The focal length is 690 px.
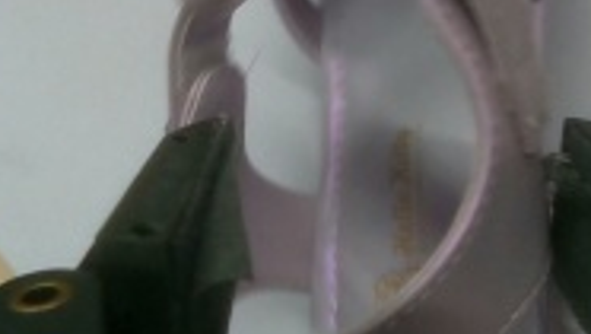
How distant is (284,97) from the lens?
18.9cm

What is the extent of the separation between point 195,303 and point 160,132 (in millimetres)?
129

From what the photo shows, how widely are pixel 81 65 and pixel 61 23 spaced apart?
0.072ft

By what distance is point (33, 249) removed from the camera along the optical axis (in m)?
0.201

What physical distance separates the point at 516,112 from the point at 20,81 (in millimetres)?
186

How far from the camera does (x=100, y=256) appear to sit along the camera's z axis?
0.072 m

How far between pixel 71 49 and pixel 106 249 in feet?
0.566

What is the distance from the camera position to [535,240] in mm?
93

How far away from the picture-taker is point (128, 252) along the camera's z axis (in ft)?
0.233

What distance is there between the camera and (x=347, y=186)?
0.457ft

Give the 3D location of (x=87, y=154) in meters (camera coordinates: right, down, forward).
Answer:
(-0.061, -0.004, 0.208)

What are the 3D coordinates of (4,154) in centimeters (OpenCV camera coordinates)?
(-9.0, -0.4, 22.0)

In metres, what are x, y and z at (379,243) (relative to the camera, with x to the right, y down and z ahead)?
(0.017, 0.015, 0.137)

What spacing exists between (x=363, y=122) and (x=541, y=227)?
0.056m

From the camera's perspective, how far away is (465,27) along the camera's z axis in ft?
0.301

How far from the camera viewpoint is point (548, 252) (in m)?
0.096

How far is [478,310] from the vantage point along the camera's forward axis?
9.0 cm

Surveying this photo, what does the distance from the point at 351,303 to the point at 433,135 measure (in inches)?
1.41
